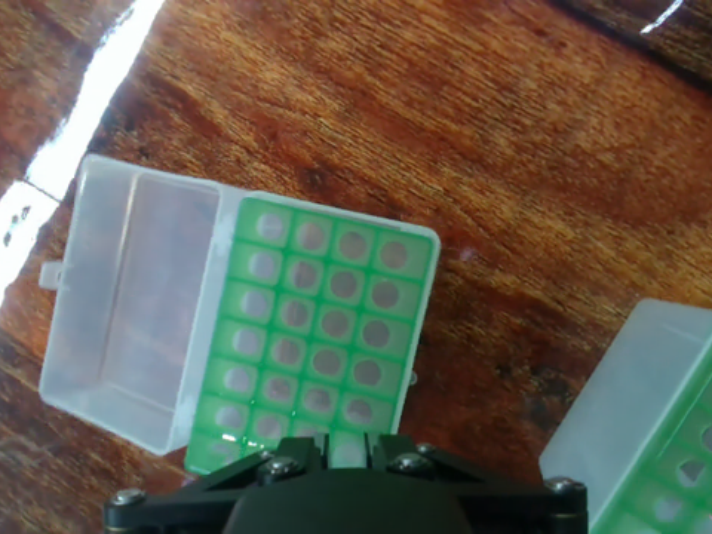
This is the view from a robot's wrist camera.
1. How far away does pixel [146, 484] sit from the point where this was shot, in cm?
43.4 cm
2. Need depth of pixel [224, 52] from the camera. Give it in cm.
41.3 cm
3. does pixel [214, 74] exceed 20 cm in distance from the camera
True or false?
true
